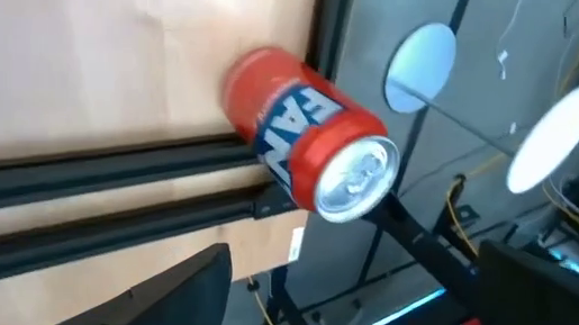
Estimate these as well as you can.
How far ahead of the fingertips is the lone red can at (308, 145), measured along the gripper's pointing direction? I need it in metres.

0.136 m

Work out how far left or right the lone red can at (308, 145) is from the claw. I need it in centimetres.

1.6 cm to the left

